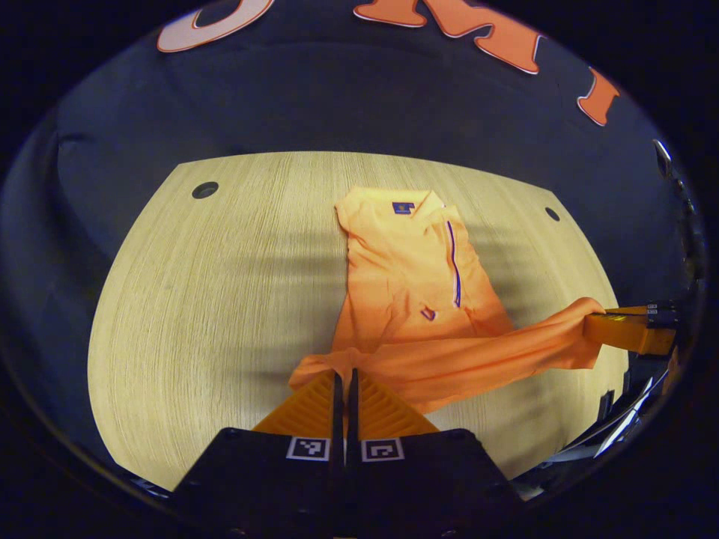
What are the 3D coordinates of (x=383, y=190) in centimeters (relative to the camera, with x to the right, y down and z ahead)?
(4.6, -16.5, 42.0)

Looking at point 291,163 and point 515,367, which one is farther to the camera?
point 291,163

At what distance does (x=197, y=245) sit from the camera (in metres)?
0.315

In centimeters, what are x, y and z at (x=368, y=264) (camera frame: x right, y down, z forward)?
(1.2, -0.7, 32.1)

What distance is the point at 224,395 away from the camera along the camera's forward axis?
0.678 ft

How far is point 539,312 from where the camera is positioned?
320 millimetres

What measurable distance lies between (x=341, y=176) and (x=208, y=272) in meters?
0.329

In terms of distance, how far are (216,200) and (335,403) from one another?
1.441ft

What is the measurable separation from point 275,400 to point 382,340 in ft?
0.484

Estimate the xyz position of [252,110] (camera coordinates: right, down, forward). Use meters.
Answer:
(-0.211, -0.373, 0.349)

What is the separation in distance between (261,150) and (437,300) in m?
0.509

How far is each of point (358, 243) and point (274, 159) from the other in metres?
0.339

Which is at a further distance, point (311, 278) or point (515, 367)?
point (311, 278)

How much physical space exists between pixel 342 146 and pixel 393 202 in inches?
9.03

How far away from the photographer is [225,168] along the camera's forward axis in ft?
1.445

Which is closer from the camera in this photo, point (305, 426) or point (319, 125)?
point (305, 426)

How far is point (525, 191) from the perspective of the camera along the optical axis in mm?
563

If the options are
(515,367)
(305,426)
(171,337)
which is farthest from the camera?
(171,337)

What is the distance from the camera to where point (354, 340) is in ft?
0.872

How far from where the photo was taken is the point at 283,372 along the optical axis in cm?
23.7

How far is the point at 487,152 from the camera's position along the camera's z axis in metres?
0.438

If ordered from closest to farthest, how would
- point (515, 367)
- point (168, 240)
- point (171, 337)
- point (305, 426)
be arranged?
1. point (305, 426)
2. point (515, 367)
3. point (171, 337)
4. point (168, 240)

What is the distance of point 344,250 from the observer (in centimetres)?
34.5
